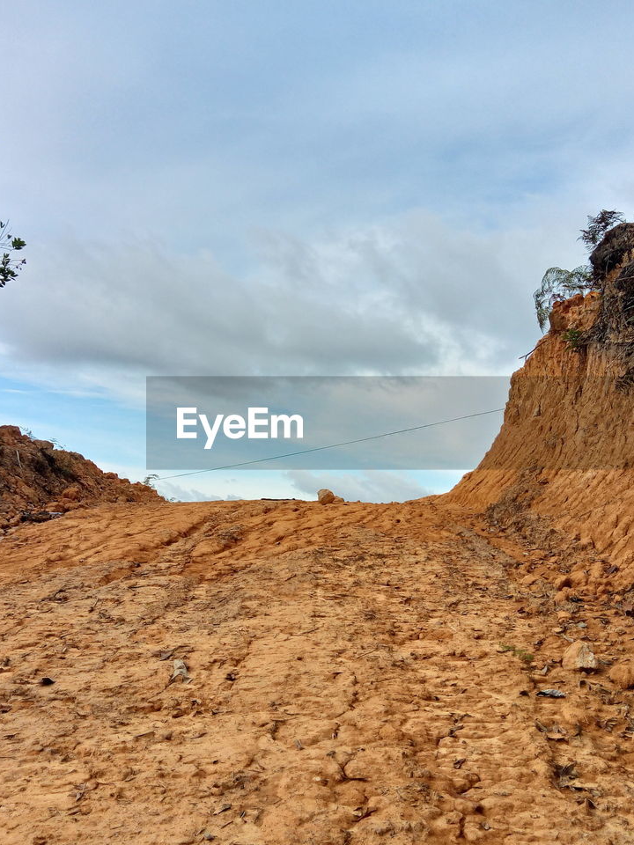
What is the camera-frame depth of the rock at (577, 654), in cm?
498.0
